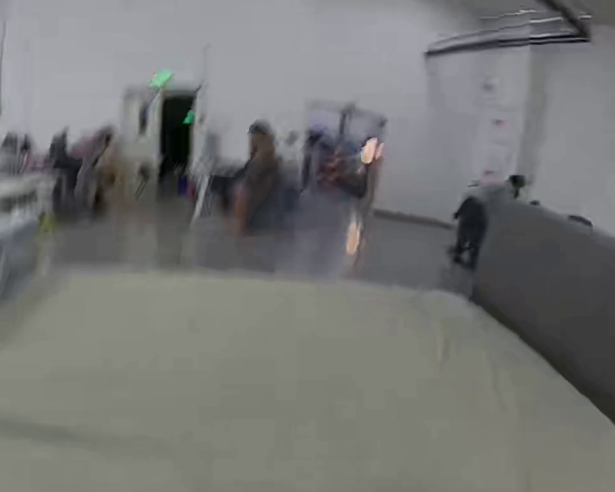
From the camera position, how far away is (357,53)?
6776 mm

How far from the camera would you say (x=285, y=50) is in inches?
254.29

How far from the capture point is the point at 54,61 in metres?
5.299

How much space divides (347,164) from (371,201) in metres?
0.924

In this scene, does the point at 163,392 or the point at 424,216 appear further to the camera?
the point at 424,216

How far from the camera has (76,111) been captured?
5.699 m

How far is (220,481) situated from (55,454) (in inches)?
11.96

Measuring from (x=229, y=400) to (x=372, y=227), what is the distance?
18.833 feet

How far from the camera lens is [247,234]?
4368 millimetres

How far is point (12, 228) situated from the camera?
0.972 metres

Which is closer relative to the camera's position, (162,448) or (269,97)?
(162,448)

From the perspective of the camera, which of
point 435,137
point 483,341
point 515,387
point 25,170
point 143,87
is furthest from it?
point 435,137

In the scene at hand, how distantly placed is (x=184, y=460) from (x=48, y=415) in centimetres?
30.0

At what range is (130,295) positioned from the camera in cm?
111.7

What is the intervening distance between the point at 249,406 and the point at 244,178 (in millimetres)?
3765

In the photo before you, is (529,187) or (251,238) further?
(529,187)

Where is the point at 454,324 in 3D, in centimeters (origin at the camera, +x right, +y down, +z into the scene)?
(57.3, 27.3, 132.4)

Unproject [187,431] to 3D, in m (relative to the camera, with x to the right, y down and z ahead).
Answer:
(-0.218, 0.340, 0.578)

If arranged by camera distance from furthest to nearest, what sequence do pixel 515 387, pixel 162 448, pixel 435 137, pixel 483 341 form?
1. pixel 435 137
2. pixel 483 341
3. pixel 515 387
4. pixel 162 448

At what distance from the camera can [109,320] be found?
0.926m

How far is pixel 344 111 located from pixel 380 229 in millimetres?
2549

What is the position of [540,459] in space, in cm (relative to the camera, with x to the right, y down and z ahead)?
(57.4, 43.8, 64.5)

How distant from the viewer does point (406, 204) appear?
25.878 feet
